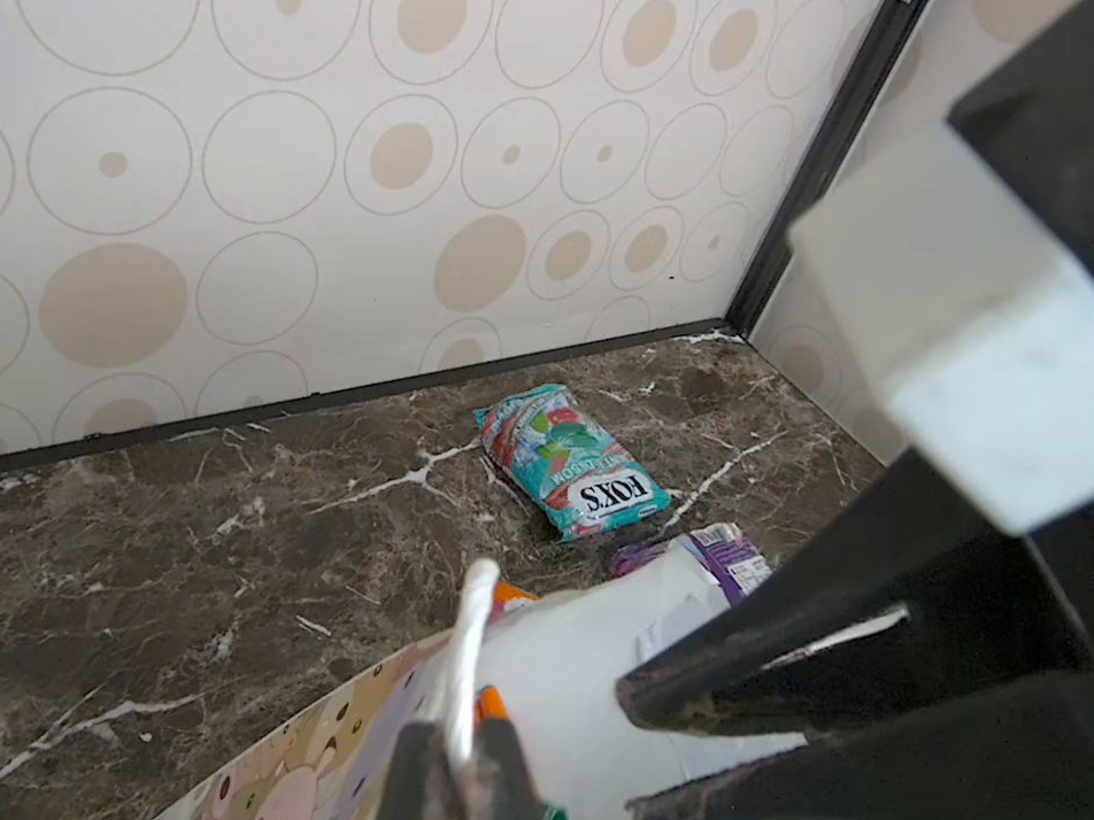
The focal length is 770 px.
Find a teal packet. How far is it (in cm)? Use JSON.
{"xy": [559, 454], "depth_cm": 65.7}
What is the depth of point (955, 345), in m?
0.069
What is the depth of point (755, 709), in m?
0.160
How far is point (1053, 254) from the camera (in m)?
0.065
